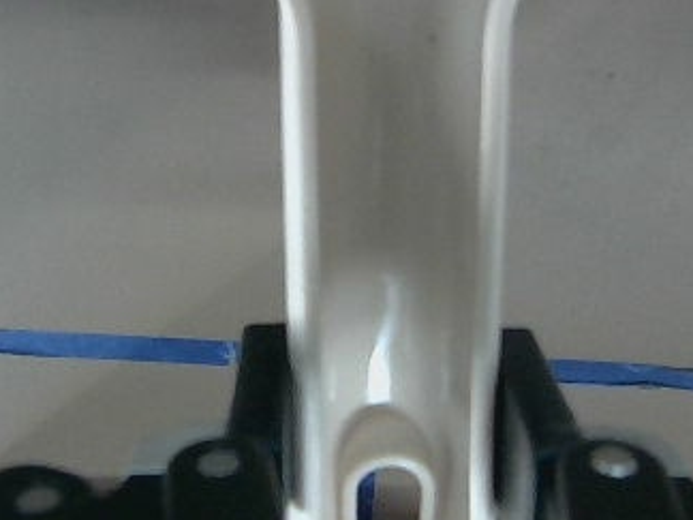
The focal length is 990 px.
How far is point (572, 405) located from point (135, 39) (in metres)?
0.153

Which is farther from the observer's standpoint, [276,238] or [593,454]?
[276,238]

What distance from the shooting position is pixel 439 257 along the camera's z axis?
14.9 centimetres

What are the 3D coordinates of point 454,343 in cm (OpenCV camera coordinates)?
(1.6, 1.2, 14.9)

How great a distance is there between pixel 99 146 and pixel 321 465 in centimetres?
11.8

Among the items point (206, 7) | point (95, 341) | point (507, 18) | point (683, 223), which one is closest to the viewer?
point (507, 18)

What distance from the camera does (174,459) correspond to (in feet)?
0.358

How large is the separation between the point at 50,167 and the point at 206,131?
41 millimetres

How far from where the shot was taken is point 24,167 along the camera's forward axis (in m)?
0.241

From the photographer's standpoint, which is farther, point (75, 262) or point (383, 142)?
point (75, 262)

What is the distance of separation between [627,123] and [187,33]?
0.346 ft

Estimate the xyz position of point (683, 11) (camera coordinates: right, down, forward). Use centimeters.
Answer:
(7.5, -5.6, 22.0)

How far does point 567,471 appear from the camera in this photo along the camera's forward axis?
109mm

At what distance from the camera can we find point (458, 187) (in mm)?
146

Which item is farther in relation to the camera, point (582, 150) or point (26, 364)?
point (26, 364)

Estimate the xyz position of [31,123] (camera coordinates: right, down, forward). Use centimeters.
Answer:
(-7.6, -3.3, 23.4)

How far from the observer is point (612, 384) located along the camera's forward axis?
275 millimetres

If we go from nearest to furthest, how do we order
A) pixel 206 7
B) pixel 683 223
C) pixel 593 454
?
pixel 593 454
pixel 206 7
pixel 683 223

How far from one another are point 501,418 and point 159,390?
154mm

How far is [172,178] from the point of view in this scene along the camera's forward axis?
0.243 m

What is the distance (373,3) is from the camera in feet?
0.473

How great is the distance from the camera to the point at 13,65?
0.744 feet

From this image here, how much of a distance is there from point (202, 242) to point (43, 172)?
0.043 meters
